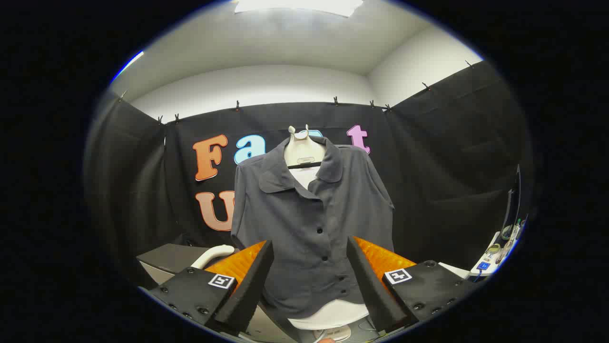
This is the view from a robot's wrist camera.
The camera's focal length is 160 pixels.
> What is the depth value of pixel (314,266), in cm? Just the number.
36.8
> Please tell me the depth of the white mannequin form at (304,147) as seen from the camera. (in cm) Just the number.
45.5
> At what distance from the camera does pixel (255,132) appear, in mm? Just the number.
1020
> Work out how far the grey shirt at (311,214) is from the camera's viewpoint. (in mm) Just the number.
397
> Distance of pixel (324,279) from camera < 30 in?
Yes.
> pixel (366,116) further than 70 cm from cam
Yes.
